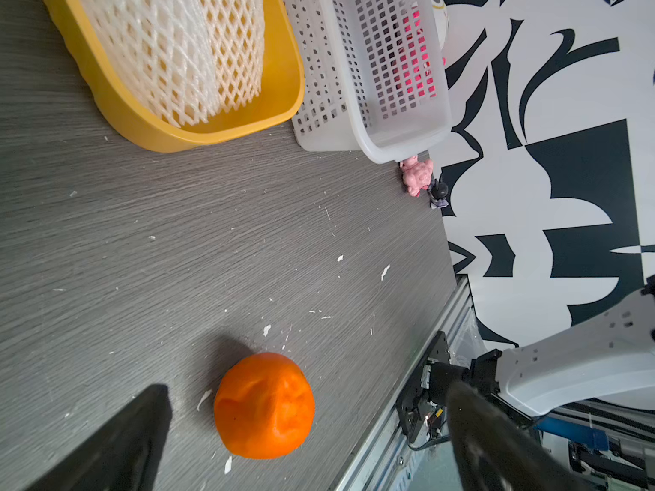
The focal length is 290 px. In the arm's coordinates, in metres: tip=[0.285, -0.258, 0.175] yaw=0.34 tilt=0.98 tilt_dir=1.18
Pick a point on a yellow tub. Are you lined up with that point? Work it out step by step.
Yellow tub: at (274, 106)
Where the gripper would land if it went straight down: (146, 348)
Gap right in the image ≈ 0.065 m
Gap up in the image ≈ 0.182 m
Image right, in the arm's axes = (cos(yaw), sin(yaw)) = (cos(0.34), sin(0.34)) = (0.943, 0.333)
Image up, in the arm's axes = (-sin(yaw), cos(yaw)) = (-0.333, 0.943)
Move = gap right · image right + gap up · image up = 0.065 · (0.943, 0.333) + 0.182 · (-0.333, 0.943) = (0.001, 0.193) m
Target = tip + move = (0.285, -0.258) + (0.001, 0.193) = (0.286, -0.065) m
Distance to move = √(0.001² + 0.193²) = 0.193 m
Lined up (within 0.02 m)? 0.193 ≥ 0.02, so no
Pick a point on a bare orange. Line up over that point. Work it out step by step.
Bare orange: at (263, 403)
Where the gripper would land if it went straight down: (146, 348)
Gap right in the image ≈ 0.064 m
Gap up in the image ≈ -0.035 m
Image right, in the arm's axes = (cos(yaw), sin(yaw)) = (cos(0.34), sin(0.34)) = (0.943, 0.333)
Image up, in the arm's axes = (-sin(yaw), cos(yaw)) = (-0.333, 0.943)
Move = gap right · image right + gap up · image up = 0.064 · (0.943, 0.333) + (-0.035) · (-0.333, 0.943) = (0.072, -0.012) m
Target = tip + move = (0.285, -0.258) + (0.072, -0.012) = (0.357, -0.270) m
Distance to move = √(0.072² + (-0.012)²) = 0.073 m
Lined up already (within 0.02 m)? 0.073 ≥ 0.02, so no
